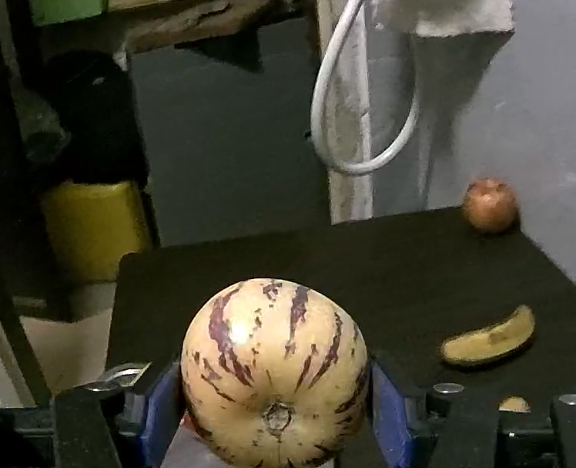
The real-world distance between the surface at 232,242 and the striped cream melon at 272,373 is approximately 57.0 centimeters.
The striped cream melon at 272,373 lies at roughly 12.4 centimeters from the camera.
The Euclidean distance from the surface at 279,365 to the surface at 249,252 measures 54.8 centimeters.
Out of the surface at 435,113 and the surface at 16,106, closest to the camera is the surface at 435,113.
By my estimate, the surface at 232,242 is 69.0 centimeters from the camera.
The surface at 435,113 and the surface at 504,168 are 21.9 centimeters apart.
The surface at 504,168 lies at roughly 69.0 centimeters from the camera.
